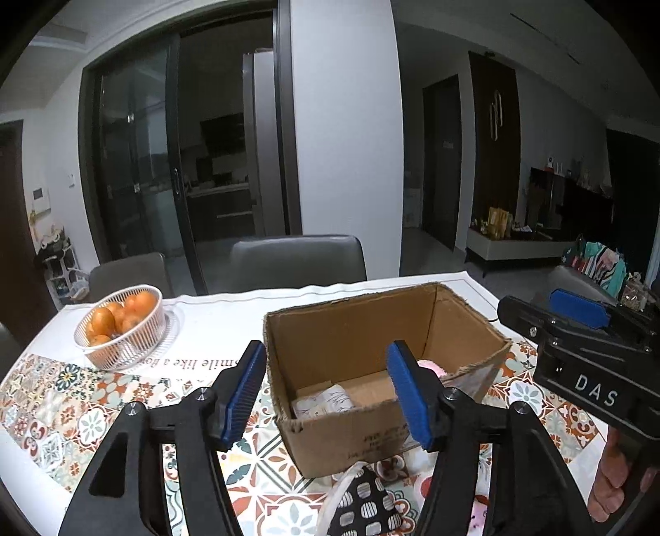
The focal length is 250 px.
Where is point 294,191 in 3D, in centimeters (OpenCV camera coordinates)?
(-17.5, -48.0, 129.8)

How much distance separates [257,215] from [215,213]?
188.3 centimetres

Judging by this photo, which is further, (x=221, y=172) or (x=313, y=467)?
(x=221, y=172)

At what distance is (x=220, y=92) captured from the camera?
2449 mm

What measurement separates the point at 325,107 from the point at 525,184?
239.3 cm

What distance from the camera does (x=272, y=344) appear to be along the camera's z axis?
0.27 meters

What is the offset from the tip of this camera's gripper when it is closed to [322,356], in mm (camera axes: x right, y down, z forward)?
(-6, 64, 191)

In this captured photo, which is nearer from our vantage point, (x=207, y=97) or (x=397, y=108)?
(x=397, y=108)

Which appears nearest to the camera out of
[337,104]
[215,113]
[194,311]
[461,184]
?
[194,311]

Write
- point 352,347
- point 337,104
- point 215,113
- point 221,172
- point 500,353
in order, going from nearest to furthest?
point 500,353, point 352,347, point 337,104, point 215,113, point 221,172

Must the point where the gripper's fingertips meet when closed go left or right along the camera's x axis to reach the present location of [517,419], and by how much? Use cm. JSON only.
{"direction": "right", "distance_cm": 6.3}

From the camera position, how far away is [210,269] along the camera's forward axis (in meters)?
2.50

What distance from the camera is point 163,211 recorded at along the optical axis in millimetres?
1354

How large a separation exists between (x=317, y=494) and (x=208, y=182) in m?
3.75

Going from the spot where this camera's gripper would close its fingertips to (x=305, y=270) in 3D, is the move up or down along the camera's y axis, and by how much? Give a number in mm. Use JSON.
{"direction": "up", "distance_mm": 60}

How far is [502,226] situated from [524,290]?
631mm

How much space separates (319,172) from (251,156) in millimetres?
499

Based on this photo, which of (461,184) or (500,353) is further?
(461,184)

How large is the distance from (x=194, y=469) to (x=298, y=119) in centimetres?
138.3

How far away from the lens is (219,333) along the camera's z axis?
0.48 meters

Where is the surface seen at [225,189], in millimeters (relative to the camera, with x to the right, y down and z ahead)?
(-1318, -1193, 2976)

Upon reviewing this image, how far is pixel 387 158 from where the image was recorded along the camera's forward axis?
1242 mm

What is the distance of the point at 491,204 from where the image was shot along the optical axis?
83.83 inches

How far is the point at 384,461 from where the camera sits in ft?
0.80

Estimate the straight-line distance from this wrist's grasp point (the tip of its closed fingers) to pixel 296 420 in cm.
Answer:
7.2

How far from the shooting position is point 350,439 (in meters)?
0.18

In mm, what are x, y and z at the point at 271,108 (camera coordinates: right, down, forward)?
(-312, -972, 1168)
